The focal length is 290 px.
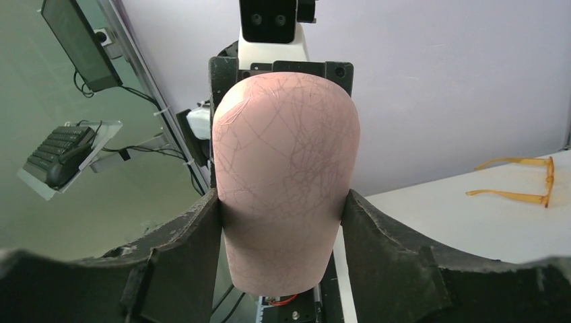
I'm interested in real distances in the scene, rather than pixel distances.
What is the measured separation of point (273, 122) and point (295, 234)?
0.181 feet

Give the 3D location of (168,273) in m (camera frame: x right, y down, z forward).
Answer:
(-0.029, 0.027, 0.069)

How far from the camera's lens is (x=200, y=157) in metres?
0.58

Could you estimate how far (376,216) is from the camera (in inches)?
4.13

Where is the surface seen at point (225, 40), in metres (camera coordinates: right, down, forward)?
(-0.146, -0.285, 0.678)

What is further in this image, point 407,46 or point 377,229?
point 407,46

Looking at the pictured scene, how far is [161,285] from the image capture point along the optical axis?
0.07 m

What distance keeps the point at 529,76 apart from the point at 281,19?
0.77 meters

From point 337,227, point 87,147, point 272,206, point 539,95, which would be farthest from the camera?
point 539,95

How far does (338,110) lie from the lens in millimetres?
105

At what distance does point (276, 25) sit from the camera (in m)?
0.22

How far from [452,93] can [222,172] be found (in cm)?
76.8

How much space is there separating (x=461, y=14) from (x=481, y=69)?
0.14 metres

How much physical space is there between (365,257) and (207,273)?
0.06 metres

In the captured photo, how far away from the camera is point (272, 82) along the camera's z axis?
0.347 ft

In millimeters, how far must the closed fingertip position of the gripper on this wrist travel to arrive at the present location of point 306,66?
118

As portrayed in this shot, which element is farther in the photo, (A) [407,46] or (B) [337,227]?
(A) [407,46]

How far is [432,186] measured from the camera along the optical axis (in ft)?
2.46

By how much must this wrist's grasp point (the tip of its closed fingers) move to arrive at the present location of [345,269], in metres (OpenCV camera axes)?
(0.122, 0.211, 0.462)

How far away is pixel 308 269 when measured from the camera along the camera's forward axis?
0.15m

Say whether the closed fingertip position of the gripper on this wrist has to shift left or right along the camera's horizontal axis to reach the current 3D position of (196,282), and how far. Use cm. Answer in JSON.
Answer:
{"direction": "left", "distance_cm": 2.6}

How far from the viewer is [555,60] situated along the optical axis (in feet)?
2.23

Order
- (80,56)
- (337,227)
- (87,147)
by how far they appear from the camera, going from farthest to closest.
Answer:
1. (80,56)
2. (87,147)
3. (337,227)

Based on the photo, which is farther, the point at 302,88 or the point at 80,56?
the point at 80,56

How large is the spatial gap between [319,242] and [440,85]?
0.72 m

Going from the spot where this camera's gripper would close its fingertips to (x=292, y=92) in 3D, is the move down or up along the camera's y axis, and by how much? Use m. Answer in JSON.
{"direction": "up", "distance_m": 0.042}

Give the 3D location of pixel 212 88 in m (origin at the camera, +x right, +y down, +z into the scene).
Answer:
(-0.053, -0.051, 0.202)
